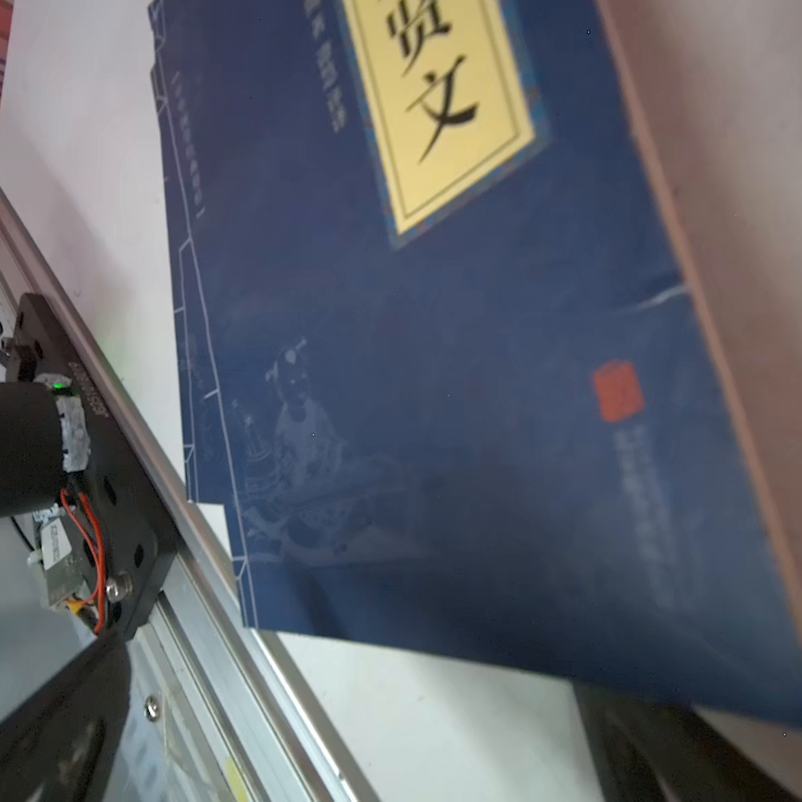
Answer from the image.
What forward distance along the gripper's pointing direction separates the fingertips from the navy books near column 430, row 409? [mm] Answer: Around 20mm
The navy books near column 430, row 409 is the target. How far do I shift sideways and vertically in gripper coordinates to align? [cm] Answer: 1.5cm to the right, 4.3cm up
